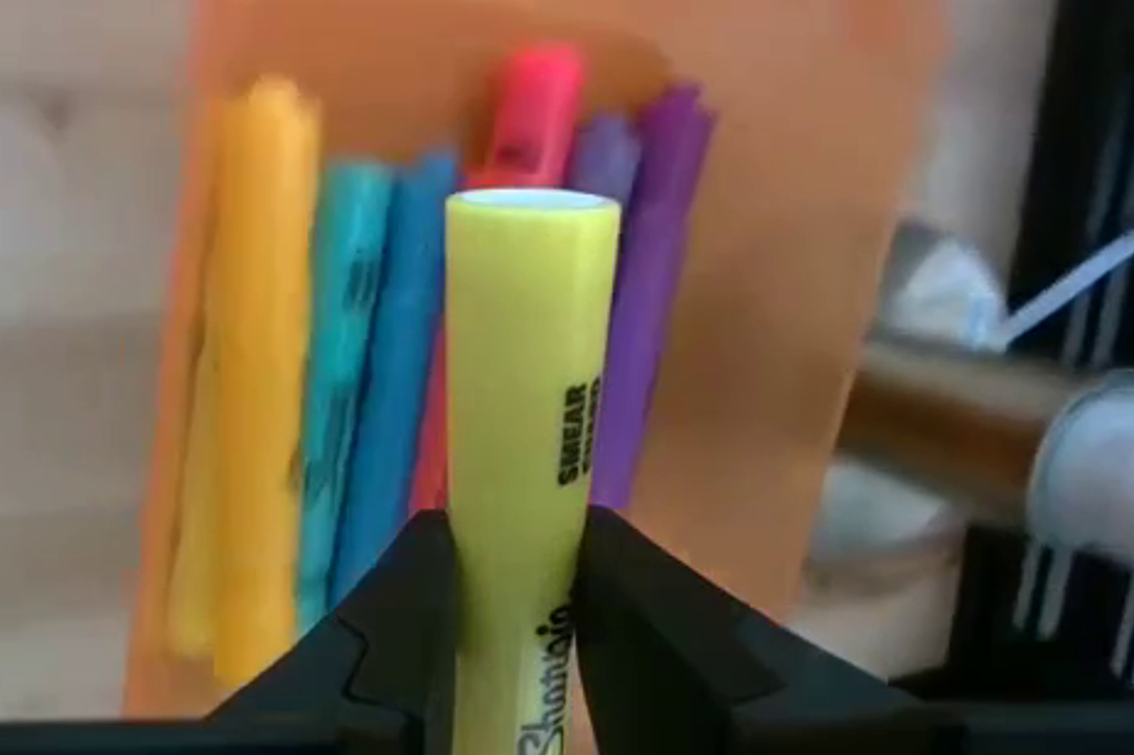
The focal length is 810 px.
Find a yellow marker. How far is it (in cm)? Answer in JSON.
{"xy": [271, 124], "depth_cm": 14.8}
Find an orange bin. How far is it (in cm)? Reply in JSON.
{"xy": [808, 52], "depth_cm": 20.5}
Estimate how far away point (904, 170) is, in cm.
22.3
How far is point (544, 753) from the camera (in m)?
0.100
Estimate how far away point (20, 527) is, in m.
0.175
